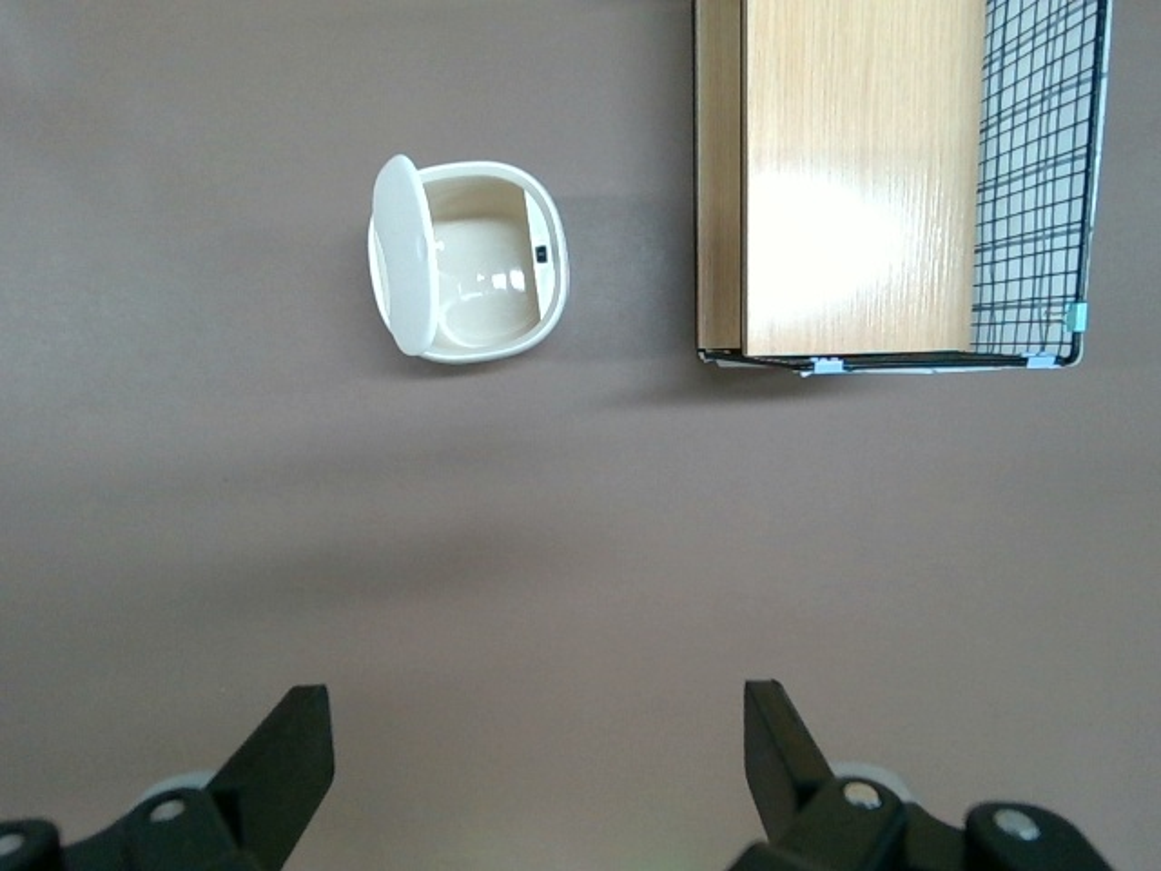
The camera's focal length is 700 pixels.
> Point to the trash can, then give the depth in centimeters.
(468, 258), 59 centimetres
